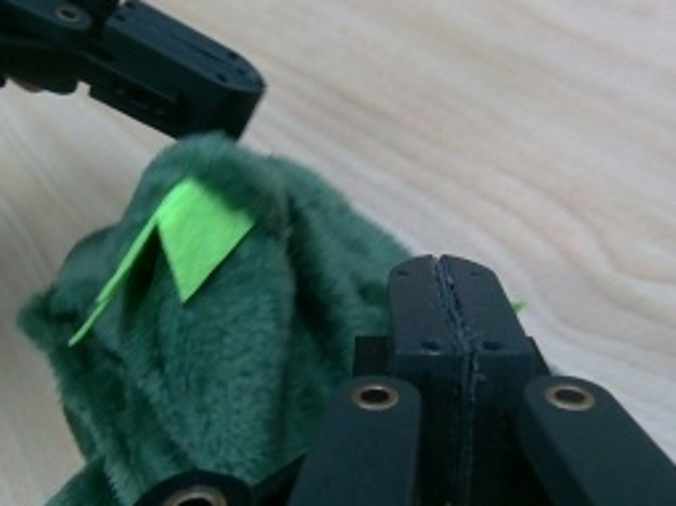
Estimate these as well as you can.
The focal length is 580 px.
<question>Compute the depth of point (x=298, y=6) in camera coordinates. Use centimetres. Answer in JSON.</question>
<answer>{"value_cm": 32.0}</answer>
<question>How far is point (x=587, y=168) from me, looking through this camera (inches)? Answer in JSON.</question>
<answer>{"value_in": 7.8}</answer>
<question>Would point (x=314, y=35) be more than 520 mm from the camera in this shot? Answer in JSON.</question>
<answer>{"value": false}</answer>
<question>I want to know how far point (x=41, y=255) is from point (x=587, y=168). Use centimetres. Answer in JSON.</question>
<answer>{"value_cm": 23.1}</answer>
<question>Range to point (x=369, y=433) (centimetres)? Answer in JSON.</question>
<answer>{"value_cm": 6.3}</answer>
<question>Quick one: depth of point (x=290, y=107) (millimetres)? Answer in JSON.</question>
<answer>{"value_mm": 271}</answer>
